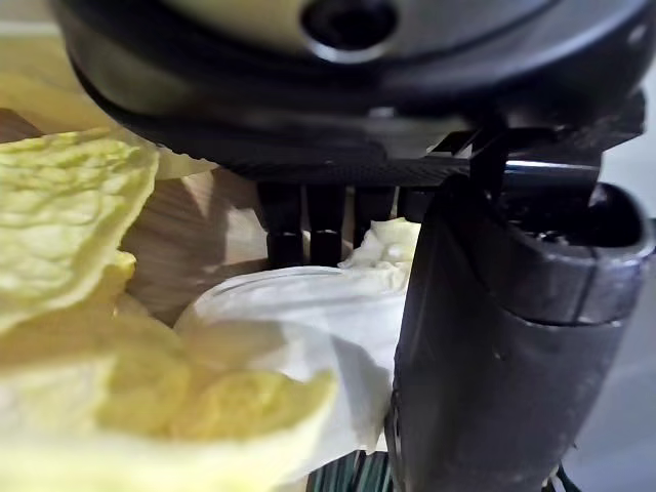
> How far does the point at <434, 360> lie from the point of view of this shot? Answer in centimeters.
About 5.8 centimeters from the camera.
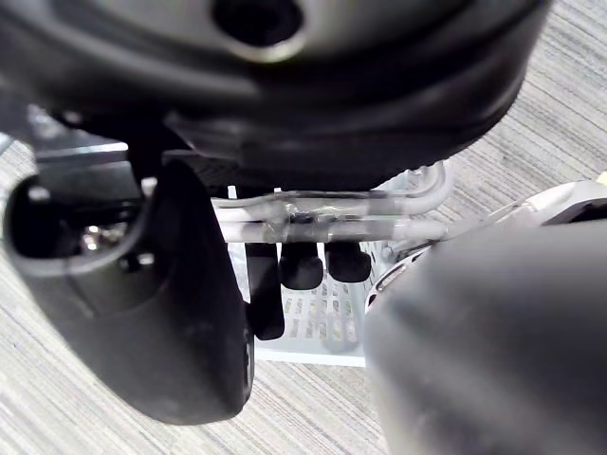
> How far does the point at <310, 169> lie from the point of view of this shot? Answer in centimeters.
About 6.1 centimeters from the camera.
